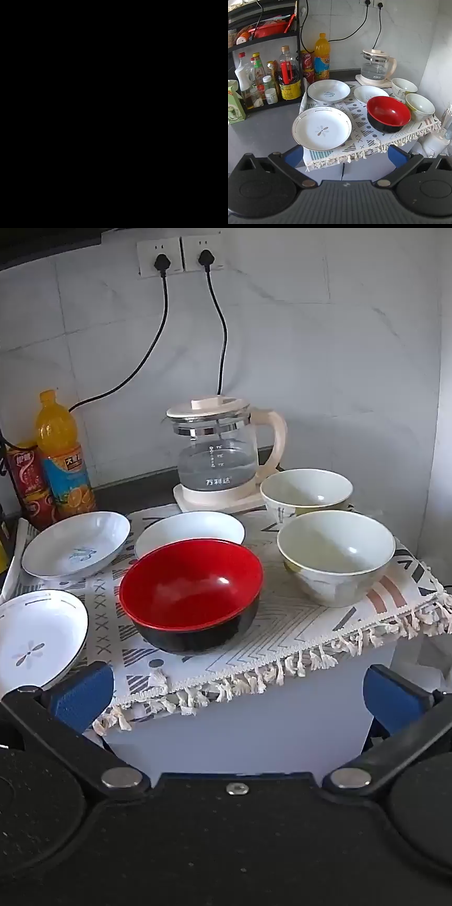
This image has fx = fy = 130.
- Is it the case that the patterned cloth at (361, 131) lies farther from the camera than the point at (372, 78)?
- no
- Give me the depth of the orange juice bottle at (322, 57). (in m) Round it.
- about 0.60 meters
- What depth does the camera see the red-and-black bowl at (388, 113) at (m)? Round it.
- about 0.49 meters
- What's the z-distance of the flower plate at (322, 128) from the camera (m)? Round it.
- about 0.44 meters
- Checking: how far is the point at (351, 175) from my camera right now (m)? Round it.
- about 0.57 meters
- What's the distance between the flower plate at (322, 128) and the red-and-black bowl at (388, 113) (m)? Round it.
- about 0.27 meters
